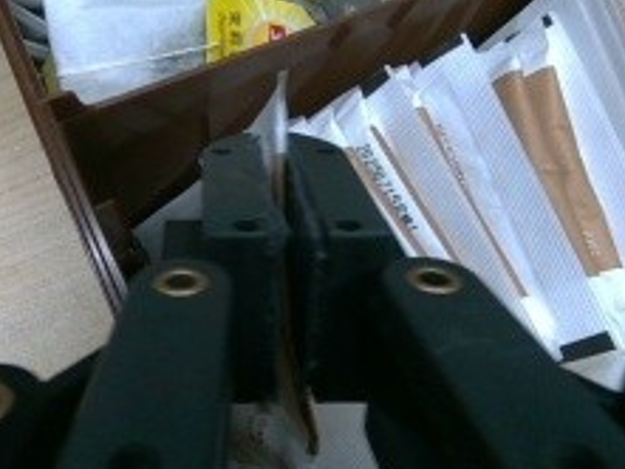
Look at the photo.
### Let me know the depth of the spot at pixel (287, 159). In centimeters, please.
10.4 cm

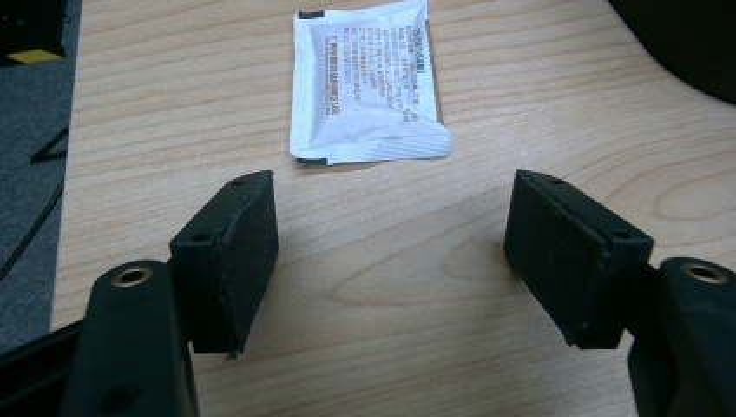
### Let me know the depth of the spot at pixel (243, 172). In centimeters, please.
11.5 cm

